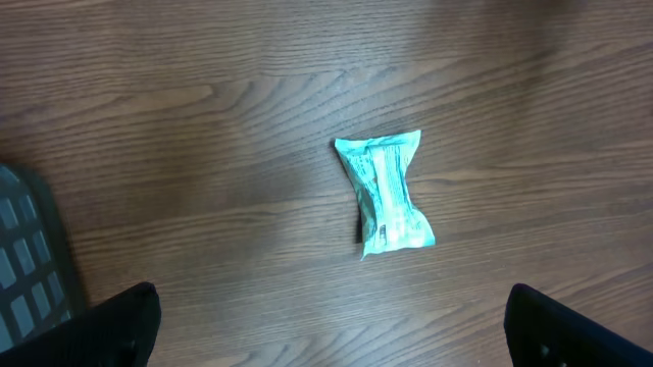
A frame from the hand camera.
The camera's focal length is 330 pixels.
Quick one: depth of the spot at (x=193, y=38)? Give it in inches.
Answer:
12.2 in.
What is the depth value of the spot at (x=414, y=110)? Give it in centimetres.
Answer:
35.2 cm.
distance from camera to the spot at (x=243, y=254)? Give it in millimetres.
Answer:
349 mm.
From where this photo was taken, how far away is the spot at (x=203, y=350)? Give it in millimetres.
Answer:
359 mm.
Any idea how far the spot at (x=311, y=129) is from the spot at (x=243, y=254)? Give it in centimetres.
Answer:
14.8 cm.
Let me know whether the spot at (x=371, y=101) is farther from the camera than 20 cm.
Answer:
Yes.
